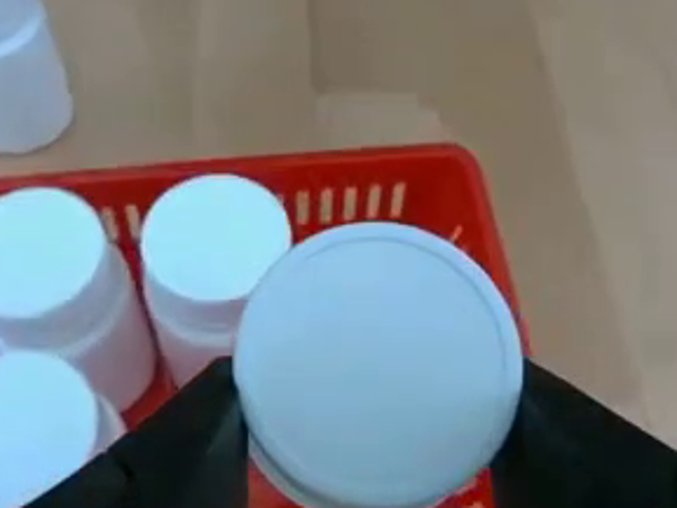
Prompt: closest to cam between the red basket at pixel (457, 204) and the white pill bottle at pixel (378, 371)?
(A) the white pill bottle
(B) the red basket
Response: (A) the white pill bottle

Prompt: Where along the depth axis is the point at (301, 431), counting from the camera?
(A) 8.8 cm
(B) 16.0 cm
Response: (A) 8.8 cm

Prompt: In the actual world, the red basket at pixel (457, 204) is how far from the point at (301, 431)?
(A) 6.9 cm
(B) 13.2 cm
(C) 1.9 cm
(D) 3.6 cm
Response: (B) 13.2 cm

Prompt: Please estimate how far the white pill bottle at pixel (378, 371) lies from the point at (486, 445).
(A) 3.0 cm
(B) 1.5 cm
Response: (B) 1.5 cm

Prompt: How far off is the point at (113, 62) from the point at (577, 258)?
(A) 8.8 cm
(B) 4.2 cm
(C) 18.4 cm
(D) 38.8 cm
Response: (C) 18.4 cm

